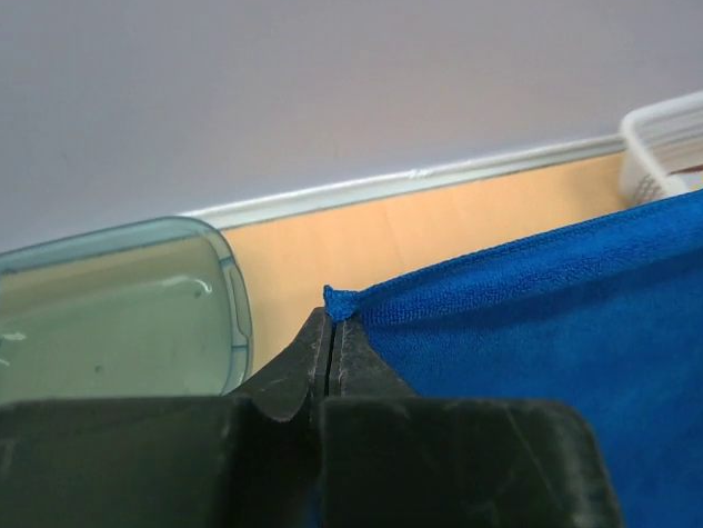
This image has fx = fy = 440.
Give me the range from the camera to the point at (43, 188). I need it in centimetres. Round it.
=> About 51 centimetres.
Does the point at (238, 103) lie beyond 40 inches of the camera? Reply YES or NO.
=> NO.
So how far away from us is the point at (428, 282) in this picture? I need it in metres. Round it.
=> About 0.16 metres.
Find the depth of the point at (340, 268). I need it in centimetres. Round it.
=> About 55 centimetres.
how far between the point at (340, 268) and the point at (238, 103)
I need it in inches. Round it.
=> About 9 inches.
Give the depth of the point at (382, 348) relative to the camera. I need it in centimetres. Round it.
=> About 16 centimetres.
